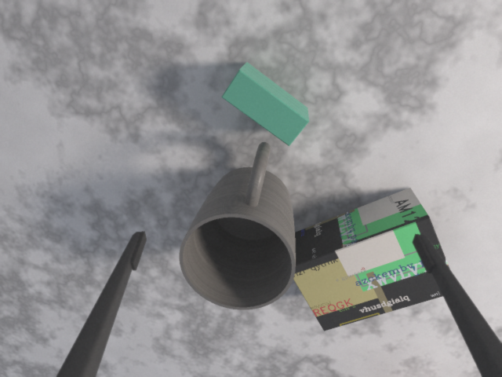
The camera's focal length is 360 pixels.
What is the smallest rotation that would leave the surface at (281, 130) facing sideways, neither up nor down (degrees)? 90
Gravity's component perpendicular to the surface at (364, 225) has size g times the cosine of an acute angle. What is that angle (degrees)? 90
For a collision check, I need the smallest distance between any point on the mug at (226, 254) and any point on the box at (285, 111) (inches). 0.3
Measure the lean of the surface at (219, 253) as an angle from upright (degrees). 3
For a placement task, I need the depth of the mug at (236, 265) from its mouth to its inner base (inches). 3.5
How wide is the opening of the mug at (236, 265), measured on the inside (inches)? 3.2
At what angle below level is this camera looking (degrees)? 64
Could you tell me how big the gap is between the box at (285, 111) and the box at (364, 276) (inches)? 3.8
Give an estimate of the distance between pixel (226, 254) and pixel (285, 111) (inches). 5.7
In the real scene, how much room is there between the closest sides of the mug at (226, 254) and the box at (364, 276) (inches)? 0.3
